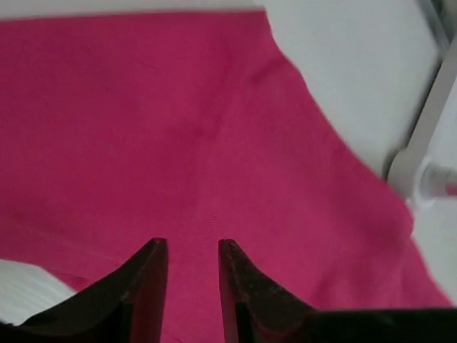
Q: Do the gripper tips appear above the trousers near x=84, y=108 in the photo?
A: No.
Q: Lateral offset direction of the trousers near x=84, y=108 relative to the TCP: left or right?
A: Pretty sure it's left.
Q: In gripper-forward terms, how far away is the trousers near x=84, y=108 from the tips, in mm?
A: It's 83 millimetres.
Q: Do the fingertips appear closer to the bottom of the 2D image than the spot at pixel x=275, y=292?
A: No.
